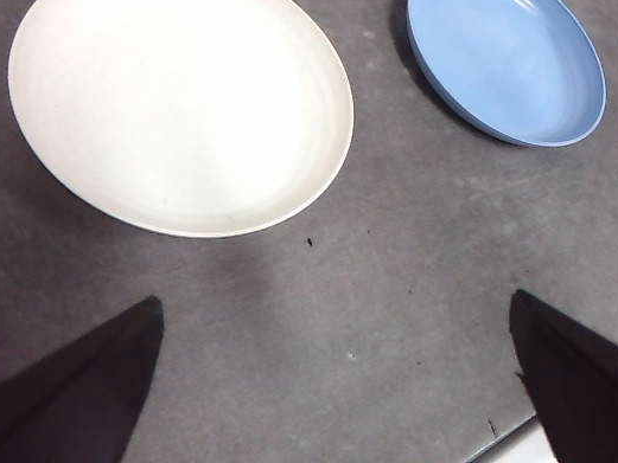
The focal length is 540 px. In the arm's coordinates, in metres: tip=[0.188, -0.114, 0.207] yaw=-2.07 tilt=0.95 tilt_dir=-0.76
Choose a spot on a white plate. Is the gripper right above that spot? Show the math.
White plate: pixel (182, 91)
Spot straight below the gripper: (215, 418)
Error right in the picture ≈ -0.046 m
Error up in the picture ≈ 0.188 m
Picture right, in the arm's axes = (cos(yaw), sin(yaw)) = (cos(-2.07), sin(-2.07)) = (-0.479, -0.878)
Picture up, in the arm's axes = (-sin(yaw), cos(yaw)) = (0.878, -0.479)
Move = error right * picture right + error up * picture up = -0.046 * (-0.479, -0.878) + 0.188 * (0.878, -0.479) = (0.187, -0.050) m
Target = tip + move = (0.188, -0.114) + (0.187, -0.050) = (0.375, -0.164) m
Length of the move = sqrt(0.187^2 + (-0.050)^2) = 0.194 m
Lined up (within 0.02 m)? 0.194 >= 0.02, so no
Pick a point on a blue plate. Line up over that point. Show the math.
Blue plate: pixel (507, 47)
Spot straight below the gripper: (215, 418)
Error right in the picture ≈ 0.225 m
Error up in the picture ≈ 0.317 m
Picture right, in the arm's axes = (cos(yaw), sin(yaw)) = (cos(-2.07), sin(-2.07)) = (-0.479, -0.878)
Picture up, in the arm's axes = (-sin(yaw), cos(yaw)) = (0.878, -0.479)
Move = error right * picture right + error up * picture up = 0.225 * (-0.479, -0.878) + 0.317 * (0.878, -0.479) = (0.171, -0.349) m
Target = tip + move = (0.188, -0.114) + (0.171, -0.349) = (0.359, -0.463) m
Length of the move = sqrt(0.171^2 + (-0.349)^2) = 0.389 m
Lined up already (within 0.02 m)? 0.389 >= 0.02, so no
